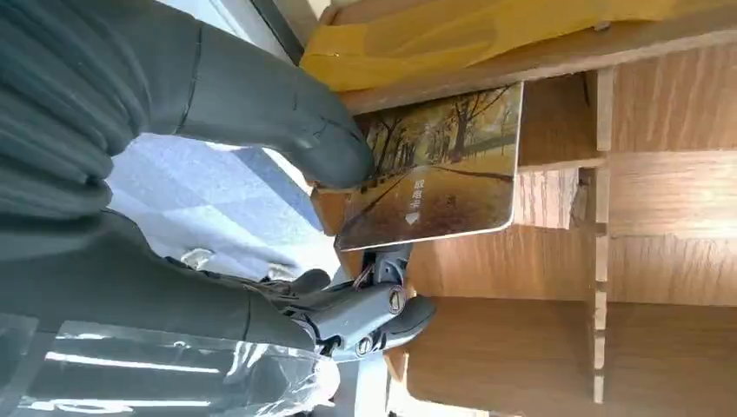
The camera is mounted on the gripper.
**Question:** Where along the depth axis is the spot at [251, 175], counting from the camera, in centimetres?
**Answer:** 181.4 centimetres from the camera.

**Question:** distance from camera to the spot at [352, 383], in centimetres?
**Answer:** I'd estimate 116.7 centimetres.

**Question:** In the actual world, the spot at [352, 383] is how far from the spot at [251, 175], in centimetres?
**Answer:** They're about 109.1 centimetres apart.

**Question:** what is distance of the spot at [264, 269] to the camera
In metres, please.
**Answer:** Its depth is about 3.026 metres.

